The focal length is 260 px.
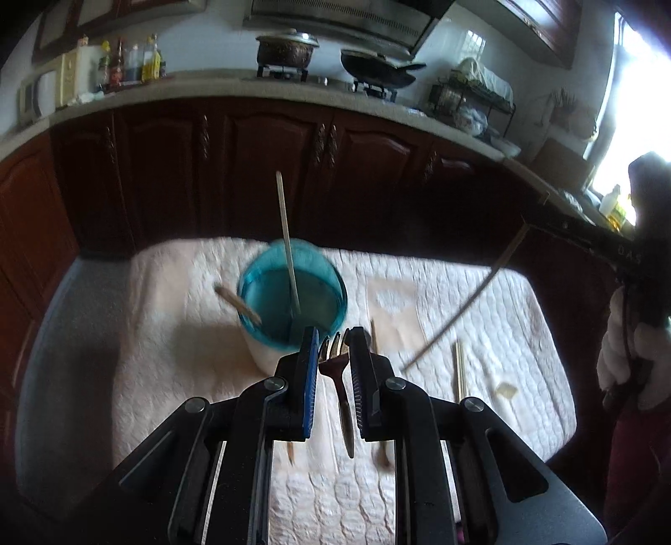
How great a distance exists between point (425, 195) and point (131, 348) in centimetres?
111.1

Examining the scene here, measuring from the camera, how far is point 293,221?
1023 millimetres

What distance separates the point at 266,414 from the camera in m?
0.067

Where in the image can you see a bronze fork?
(341, 390)

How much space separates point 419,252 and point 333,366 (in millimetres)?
1225

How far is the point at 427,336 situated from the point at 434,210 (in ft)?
2.707

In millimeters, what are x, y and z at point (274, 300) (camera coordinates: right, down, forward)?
(-69, 31, 303)

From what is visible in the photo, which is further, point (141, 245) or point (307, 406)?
point (141, 245)

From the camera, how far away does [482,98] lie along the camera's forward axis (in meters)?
0.998

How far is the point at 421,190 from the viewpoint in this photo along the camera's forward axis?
100.5cm

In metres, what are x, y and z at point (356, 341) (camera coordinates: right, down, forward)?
(0.011, 0.029, 0.111)

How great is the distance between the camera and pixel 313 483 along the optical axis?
0.227 meters

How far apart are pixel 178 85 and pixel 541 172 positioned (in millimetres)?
1839

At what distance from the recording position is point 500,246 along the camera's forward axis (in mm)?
996

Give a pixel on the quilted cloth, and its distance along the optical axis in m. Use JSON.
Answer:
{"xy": [503, 302], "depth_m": 0.508}

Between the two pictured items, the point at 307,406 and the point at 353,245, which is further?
the point at 353,245

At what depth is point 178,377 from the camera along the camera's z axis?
276mm

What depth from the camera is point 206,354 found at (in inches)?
12.25

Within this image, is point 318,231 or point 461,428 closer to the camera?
point 461,428
